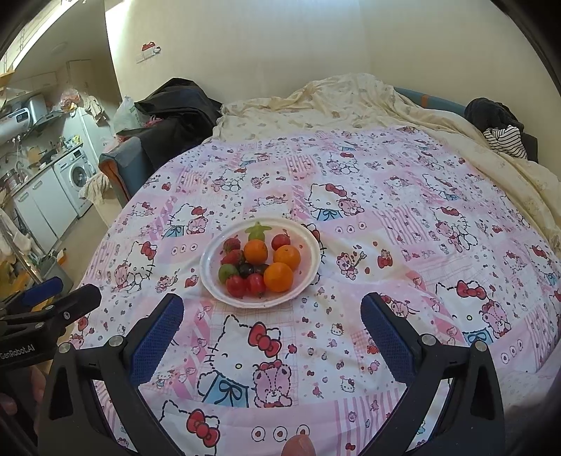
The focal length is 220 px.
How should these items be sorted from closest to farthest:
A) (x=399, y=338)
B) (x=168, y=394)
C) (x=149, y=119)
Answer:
(x=399, y=338) → (x=168, y=394) → (x=149, y=119)

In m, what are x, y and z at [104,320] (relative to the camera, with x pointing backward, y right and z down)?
(-0.263, -0.283, 0.147)

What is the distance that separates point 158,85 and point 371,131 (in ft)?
5.095

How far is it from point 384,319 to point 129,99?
143.0cm

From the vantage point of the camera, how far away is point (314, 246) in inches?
13.96

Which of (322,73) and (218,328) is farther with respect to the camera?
(322,73)

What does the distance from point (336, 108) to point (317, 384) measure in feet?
4.515

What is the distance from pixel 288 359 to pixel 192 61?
182.8 cm

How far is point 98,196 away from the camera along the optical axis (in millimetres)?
708

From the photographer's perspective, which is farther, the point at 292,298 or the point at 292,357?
the point at 292,298

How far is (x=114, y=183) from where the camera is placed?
52.2cm

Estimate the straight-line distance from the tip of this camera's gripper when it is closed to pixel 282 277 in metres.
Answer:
0.179

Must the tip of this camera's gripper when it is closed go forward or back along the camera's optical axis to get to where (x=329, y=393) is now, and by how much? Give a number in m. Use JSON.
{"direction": "forward", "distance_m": 0.049}

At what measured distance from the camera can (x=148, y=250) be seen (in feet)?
1.284

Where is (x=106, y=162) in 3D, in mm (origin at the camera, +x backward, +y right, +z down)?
(-475, -486, -209)

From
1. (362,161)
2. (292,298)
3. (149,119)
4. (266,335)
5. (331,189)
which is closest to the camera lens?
(266,335)

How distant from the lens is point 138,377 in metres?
0.057

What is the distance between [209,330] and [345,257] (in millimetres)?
238

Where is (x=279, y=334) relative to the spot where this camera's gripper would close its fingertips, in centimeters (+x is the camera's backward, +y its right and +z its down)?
(-13.4, 0.9, 9.6)

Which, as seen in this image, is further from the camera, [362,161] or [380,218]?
[362,161]

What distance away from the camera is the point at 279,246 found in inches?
14.76

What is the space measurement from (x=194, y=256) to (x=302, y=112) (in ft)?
3.901

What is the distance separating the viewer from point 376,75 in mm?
1200

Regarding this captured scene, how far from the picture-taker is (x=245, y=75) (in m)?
1.305

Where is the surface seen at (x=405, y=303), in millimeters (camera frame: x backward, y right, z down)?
(-239, 179, 94)

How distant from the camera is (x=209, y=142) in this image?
0.851m

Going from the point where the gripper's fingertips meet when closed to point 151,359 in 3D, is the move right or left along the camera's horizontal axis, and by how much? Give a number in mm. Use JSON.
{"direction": "left", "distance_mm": 52}
